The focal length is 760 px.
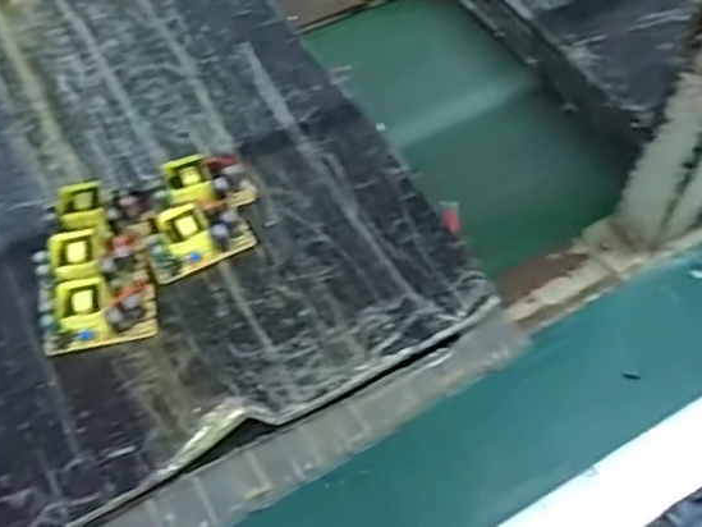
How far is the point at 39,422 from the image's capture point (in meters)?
0.426

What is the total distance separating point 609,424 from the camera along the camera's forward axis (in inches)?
18.17

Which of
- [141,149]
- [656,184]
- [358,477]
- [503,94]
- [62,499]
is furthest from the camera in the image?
[503,94]

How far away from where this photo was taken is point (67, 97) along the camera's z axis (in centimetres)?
56.7

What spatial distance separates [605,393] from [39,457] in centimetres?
33.3

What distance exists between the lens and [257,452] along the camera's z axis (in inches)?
17.52

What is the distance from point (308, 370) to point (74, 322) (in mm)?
138

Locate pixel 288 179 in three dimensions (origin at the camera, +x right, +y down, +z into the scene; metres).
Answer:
(-0.043, -0.057, 0.519)

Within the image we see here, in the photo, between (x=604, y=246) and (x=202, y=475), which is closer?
(x=202, y=475)

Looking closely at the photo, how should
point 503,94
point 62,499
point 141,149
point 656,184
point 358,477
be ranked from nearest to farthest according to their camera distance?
1. point 62,499
2. point 358,477
3. point 656,184
4. point 141,149
5. point 503,94

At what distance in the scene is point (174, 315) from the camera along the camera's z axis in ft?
1.516

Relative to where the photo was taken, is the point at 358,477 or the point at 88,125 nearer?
the point at 358,477

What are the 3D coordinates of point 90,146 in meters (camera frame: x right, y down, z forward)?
(-0.185, -0.083, 0.542)

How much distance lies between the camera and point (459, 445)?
45.0cm

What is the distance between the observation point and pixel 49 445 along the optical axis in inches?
16.46

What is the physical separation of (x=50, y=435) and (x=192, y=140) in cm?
22.7

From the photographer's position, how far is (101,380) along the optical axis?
1.440ft

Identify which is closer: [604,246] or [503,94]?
[604,246]

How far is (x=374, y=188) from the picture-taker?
1.677 feet

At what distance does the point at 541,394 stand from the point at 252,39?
1.139 ft

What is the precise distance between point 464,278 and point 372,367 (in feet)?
0.273

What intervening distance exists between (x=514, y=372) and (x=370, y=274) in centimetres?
10.8

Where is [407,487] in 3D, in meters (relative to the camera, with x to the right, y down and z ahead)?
(0.032, 0.130, 0.440)
